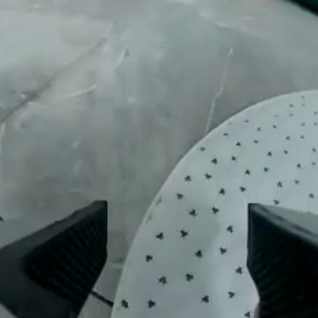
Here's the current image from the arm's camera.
Question: Work out whether the surface at (114, 70) or the surface at (256, 115) is the more distant one.
Answer: surface at (114, 70)

Question: Tell me if the surface at (277, 121) is nearer to the camera than 260 mm.
Answer: Yes.

Question: Give the depth of the surface at (24, 141) relative to the camera. In millimetres, please. Digits only.
Answer: 175

Question: How far into the scene is the surface at (173, 195), counting from the camera in millimetres? Digits only.
Answer: 145

